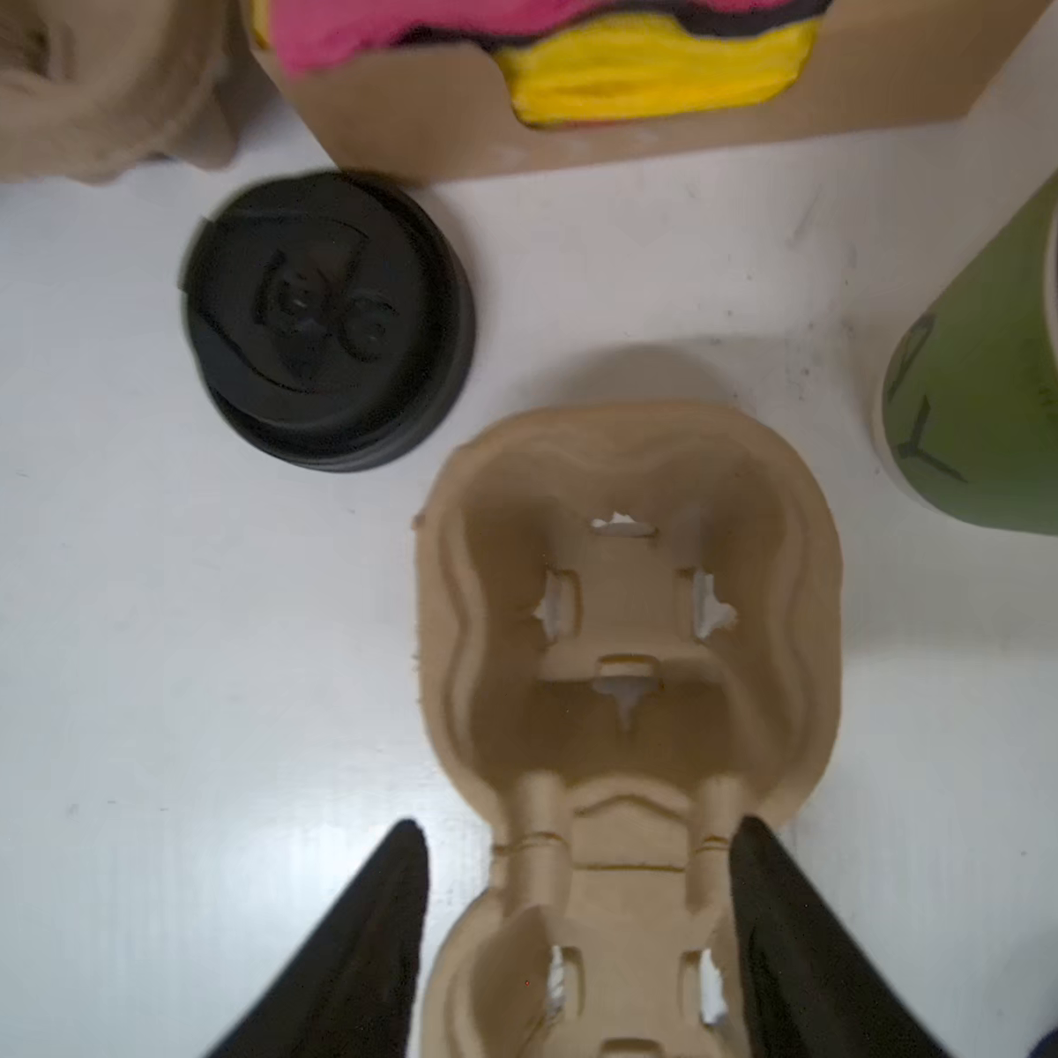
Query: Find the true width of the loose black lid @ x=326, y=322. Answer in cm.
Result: About 8.3cm, judging by the image.
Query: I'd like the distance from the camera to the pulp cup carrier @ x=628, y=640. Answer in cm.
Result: Maybe 19.0cm.
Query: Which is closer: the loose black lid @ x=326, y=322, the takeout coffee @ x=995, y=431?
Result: The takeout coffee, I think.
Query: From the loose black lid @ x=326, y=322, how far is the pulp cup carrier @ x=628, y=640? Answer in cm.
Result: Just about 12.9cm.
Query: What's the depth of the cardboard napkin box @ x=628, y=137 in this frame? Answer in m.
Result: The camera is 0.183m from the cardboard napkin box @ x=628, y=137.
